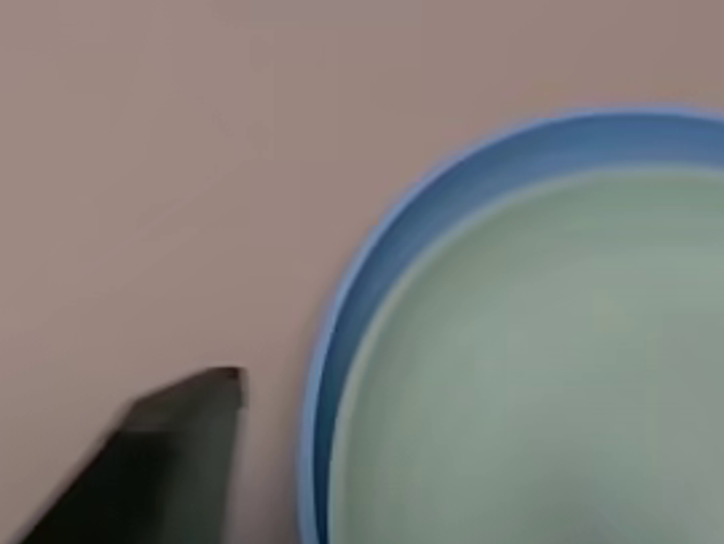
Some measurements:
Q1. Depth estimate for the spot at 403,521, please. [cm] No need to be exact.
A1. Estimated at 19 cm.

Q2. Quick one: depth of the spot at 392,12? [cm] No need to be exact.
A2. It's about 29 cm away.

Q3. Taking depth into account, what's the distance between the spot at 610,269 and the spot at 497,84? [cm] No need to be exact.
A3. They're about 7 cm apart.

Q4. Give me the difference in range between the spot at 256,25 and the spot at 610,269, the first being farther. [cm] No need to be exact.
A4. by 4 cm

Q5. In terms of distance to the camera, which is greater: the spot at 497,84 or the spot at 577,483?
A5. It's the spot at 497,84.

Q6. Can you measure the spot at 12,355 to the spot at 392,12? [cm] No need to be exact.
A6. They're about 14 cm apart.

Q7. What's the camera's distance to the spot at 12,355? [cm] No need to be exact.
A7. 21 cm.

